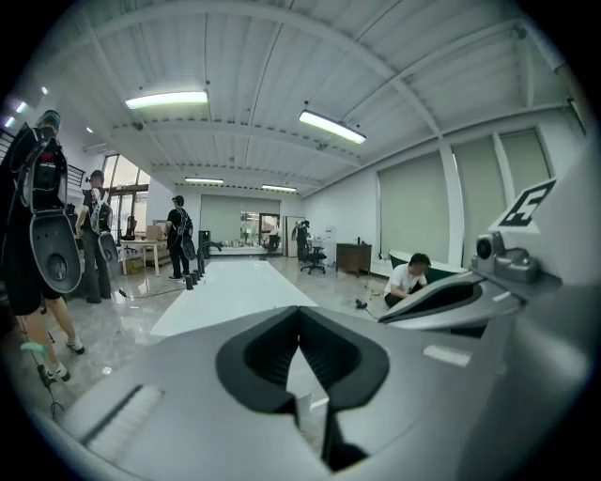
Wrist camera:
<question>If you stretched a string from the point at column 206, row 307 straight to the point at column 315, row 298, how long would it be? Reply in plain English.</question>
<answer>The direct distance between the point at column 206, row 307 and the point at column 315, row 298 works out to 1.71 m.</answer>
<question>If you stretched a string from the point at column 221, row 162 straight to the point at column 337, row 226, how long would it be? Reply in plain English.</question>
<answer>The direct distance between the point at column 221, row 162 and the point at column 337, row 226 works out to 3.91 m.</answer>
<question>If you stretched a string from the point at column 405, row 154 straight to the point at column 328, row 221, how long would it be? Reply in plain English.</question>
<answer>The direct distance between the point at column 405, row 154 and the point at column 328, row 221 works out to 2.96 m.</answer>
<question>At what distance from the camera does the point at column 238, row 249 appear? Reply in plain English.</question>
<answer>From where the picture was taken, the point at column 238, row 249 is about 4.80 m away.</answer>
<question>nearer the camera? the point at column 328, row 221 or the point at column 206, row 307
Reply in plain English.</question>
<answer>Comparing the point at column 328, row 221 and the point at column 206, row 307, the smaller distance from the camera belongs to the point at column 206, row 307.</answer>
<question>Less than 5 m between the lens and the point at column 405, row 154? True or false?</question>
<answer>true</answer>
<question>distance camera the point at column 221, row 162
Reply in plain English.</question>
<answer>The distance from the camera to the point at column 221, row 162 is 3.36 m.</answer>
